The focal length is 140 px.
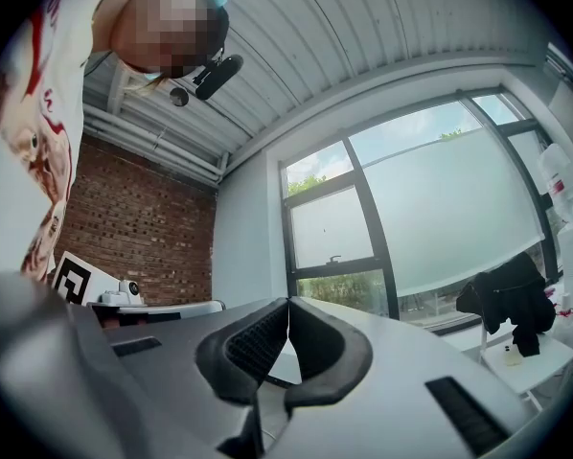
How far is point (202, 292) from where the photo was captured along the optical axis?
169.7 centimetres

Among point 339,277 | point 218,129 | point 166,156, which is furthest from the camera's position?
point 218,129

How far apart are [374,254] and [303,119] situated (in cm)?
164.2

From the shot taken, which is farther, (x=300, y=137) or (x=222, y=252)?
(x=222, y=252)

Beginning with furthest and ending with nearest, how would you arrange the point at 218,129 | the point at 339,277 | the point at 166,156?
1. the point at 218,129
2. the point at 166,156
3. the point at 339,277

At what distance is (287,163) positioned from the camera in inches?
75.60

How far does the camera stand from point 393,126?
3.815 feet

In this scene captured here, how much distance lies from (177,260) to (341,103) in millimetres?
2646

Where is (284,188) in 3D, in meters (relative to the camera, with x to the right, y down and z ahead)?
(-0.032, -0.527, 1.796)

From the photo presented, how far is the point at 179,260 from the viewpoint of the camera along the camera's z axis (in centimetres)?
156.2

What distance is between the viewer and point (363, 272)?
112.0 cm

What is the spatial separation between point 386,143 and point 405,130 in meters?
0.287

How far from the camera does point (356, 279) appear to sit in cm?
114.2

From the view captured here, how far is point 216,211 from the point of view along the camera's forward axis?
217.0cm

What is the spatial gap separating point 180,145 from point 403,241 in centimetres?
289.3

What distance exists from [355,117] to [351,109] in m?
0.127

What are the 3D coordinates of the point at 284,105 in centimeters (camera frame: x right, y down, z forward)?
(-4.1, -152.5, 144.4)

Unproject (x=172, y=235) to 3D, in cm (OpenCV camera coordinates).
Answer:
(-142.8, 8.1, 155.9)

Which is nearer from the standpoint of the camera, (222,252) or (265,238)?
(265,238)

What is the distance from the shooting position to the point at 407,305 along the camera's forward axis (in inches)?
33.65

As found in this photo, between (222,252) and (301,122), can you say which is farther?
(222,252)

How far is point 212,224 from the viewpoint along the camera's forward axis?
2074 millimetres

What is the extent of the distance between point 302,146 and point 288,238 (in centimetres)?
121.9
